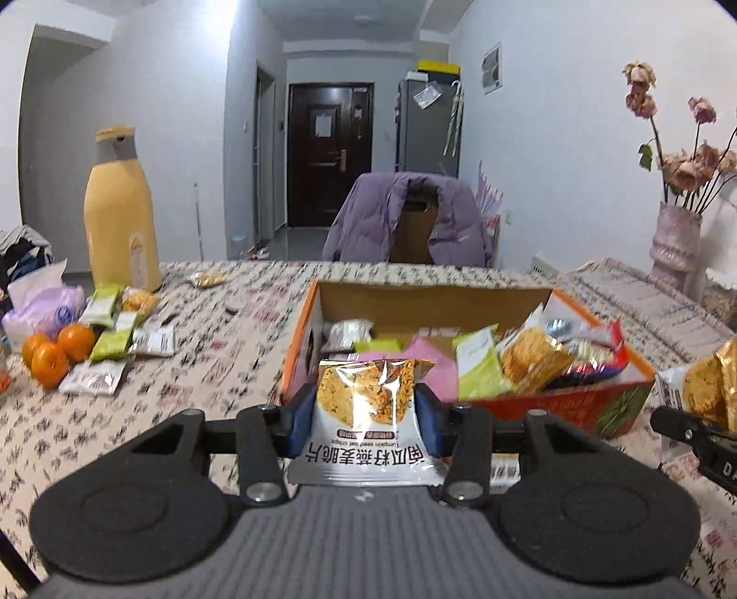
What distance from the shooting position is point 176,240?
8.588 ft

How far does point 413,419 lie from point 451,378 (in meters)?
0.189

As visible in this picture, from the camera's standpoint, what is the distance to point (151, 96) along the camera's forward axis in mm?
2078

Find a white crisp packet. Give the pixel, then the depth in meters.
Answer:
(369, 415), 0.131 meters

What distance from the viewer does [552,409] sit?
22.5 centimetres

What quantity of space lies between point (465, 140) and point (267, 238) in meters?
2.507

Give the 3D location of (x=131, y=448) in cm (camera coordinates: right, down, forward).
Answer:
(-5.8, 3.5, 6.5)

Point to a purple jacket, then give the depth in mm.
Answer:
[371, 219], 1216 mm

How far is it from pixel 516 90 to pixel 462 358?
1962mm

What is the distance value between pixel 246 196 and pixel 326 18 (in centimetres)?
228.8

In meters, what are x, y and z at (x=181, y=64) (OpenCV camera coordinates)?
(-1.517, -1.999, 2.003)

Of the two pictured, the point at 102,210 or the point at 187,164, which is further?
the point at 187,164

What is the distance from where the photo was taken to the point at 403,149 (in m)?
2.877

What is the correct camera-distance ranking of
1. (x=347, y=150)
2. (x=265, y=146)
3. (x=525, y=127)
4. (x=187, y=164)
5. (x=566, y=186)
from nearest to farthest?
(x=566, y=186) → (x=525, y=127) → (x=187, y=164) → (x=265, y=146) → (x=347, y=150)

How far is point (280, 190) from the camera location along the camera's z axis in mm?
4350

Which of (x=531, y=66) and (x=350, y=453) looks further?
(x=531, y=66)

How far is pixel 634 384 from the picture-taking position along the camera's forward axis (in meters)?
0.224

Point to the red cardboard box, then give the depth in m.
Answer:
(617, 410), 0.236 m

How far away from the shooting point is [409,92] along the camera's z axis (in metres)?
2.632

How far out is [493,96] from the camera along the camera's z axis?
1.921 meters

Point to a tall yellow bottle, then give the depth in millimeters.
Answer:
[121, 217], 457 millimeters
